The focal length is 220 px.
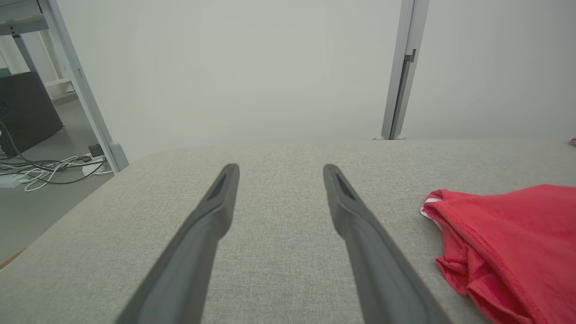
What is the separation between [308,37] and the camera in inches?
24.23

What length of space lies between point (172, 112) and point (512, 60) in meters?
1.07

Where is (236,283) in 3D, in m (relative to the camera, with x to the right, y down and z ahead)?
(-0.046, 0.115, 0.193)

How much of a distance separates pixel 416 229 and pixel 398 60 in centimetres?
56.1

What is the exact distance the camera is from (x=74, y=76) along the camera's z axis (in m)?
0.73

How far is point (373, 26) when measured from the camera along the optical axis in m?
0.59

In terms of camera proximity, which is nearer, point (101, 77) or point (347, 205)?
point (347, 205)

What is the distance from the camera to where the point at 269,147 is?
0.44m

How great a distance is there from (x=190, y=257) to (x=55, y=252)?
31.4cm

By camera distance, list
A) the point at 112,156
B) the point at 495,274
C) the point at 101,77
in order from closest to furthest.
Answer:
the point at 495,274, the point at 101,77, the point at 112,156

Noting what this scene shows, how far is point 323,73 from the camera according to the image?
66.0 cm

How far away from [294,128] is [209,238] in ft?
2.28

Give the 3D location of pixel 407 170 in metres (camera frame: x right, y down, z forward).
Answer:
(0.177, 0.024, 0.324)

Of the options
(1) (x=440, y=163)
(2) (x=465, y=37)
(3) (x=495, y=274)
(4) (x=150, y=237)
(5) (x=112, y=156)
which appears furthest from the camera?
(5) (x=112, y=156)

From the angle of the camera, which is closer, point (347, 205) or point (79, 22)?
point (347, 205)

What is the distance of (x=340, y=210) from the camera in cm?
8.0

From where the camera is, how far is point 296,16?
1.948ft

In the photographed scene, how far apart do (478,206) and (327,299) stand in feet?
0.55

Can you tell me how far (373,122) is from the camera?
0.72 meters

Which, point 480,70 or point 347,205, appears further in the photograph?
point 480,70

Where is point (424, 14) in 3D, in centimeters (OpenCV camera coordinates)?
(36.0, -37.2, 56.5)

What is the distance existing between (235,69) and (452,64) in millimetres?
638

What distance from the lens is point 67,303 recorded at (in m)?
0.18
